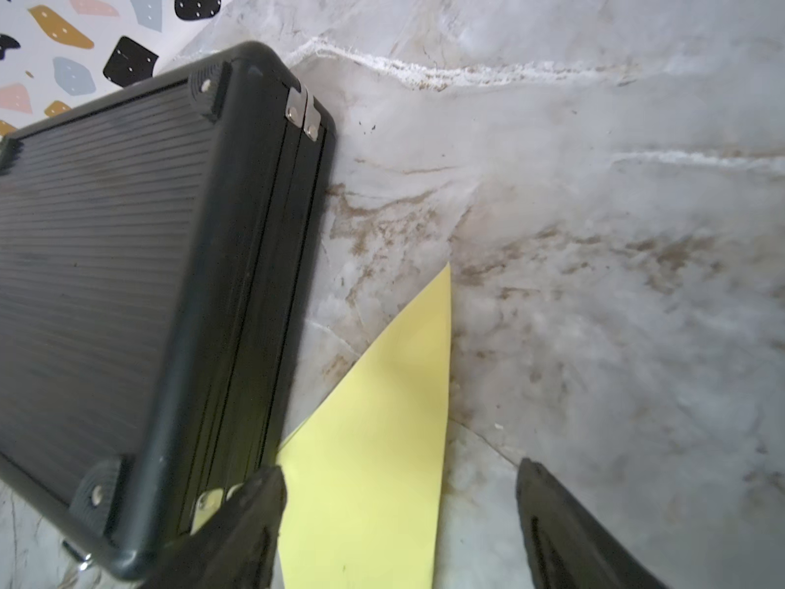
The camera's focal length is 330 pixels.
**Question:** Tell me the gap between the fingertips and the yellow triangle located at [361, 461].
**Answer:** It measures 2.2 inches.

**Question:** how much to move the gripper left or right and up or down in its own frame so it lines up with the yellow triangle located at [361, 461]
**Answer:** Shift 0.7 inches to the left and 1.5 inches down.

